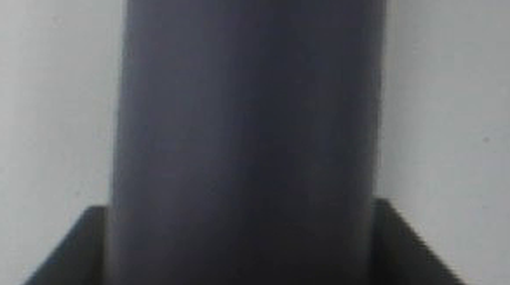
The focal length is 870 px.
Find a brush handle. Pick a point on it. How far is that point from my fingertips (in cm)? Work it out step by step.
Where the fingertips would meet: pixel (233, 265), depth ≈ 12.0 cm
Brush handle: pixel (258, 2), depth ≈ 9.3 cm
Forward = object depth - fingertip depth = 9.3 - 12.0 = -2.7 cm
Right of the fingertips ≈ 0.3 cm
Down from the fingertips ≈ -3.5 cm
Total distance = sqrt(forward^2 + right^2 + down^2) = sqrt((-2.7)^2 + 0.3^2 + (-3.5)^2) = 4.4 cm
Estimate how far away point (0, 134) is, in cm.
21.4
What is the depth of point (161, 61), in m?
0.095
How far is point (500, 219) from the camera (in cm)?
22.6
